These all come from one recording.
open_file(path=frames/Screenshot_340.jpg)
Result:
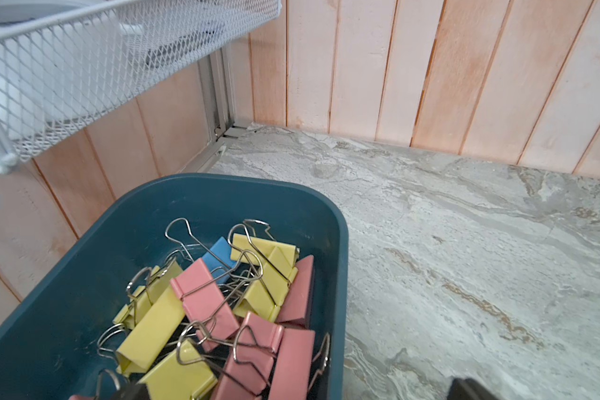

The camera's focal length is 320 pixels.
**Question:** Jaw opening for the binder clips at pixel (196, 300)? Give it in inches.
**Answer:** roughly 1.1in

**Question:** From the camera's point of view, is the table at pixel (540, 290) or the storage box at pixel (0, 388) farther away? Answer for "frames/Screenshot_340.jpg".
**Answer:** the table

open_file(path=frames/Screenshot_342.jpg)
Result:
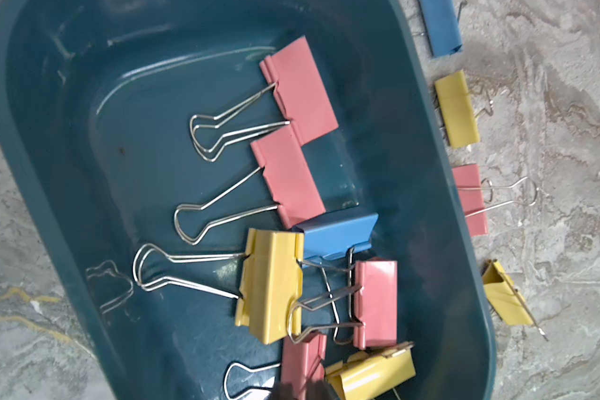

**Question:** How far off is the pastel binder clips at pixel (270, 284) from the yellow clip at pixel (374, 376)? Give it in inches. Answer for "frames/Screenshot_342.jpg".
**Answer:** They're about 3.5in apart.

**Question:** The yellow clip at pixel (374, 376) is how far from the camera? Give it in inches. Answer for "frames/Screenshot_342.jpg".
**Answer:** The camera is 7.3in from the yellow clip at pixel (374, 376).

